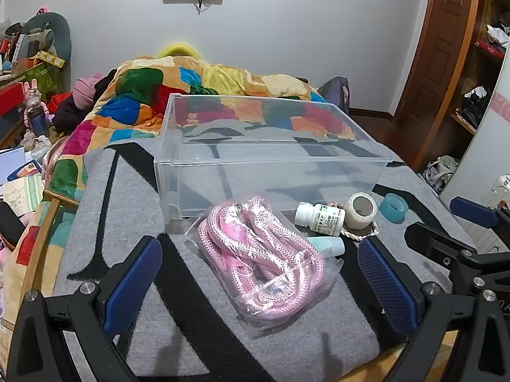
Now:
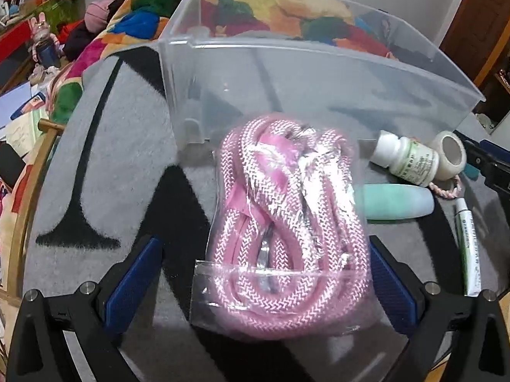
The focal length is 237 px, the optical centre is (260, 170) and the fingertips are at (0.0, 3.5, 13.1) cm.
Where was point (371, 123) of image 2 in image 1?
[299, 196]
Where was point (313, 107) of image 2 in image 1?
[255, 190]
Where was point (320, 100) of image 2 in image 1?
[260, 186]
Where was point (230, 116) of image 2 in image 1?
[198, 201]
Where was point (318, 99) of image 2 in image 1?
[259, 186]
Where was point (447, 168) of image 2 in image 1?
[358, 220]
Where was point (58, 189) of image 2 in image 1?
[83, 244]
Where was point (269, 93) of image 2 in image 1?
[225, 185]
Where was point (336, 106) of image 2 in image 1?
[272, 188]
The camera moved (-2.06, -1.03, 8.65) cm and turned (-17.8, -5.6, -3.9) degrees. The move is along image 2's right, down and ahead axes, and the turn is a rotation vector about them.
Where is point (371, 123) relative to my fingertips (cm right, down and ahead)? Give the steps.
Same point in image 1: (299, 196)
Lens distortion: too large to triangulate
Depth by eye ≈ 15.7 cm
Right of the camera ≈ 8.1 cm
Down from the camera ≈ -3.4 cm
Offset = (right, down, depth) − fingertips = (8.1, -3.4, 15.7) − (0.0, 3.5, 13.1) = (8.1, -6.9, 2.6) cm
Would closing now pinch that exact spot? no
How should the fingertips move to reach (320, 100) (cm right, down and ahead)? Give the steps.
Same point in image 1: (260, 186)
Lens distortion: too large to triangulate
Depth by eye ≈ 13.4 cm
Right of the camera ≈ 3.6 cm
Down from the camera ≈ -4.2 cm
Offset = (right, down, depth) − fingertips = (3.6, -4.2, 13.4) − (0.0, 3.5, 13.1) = (3.6, -7.7, 0.3) cm
Would closing now pinch that exact spot? no
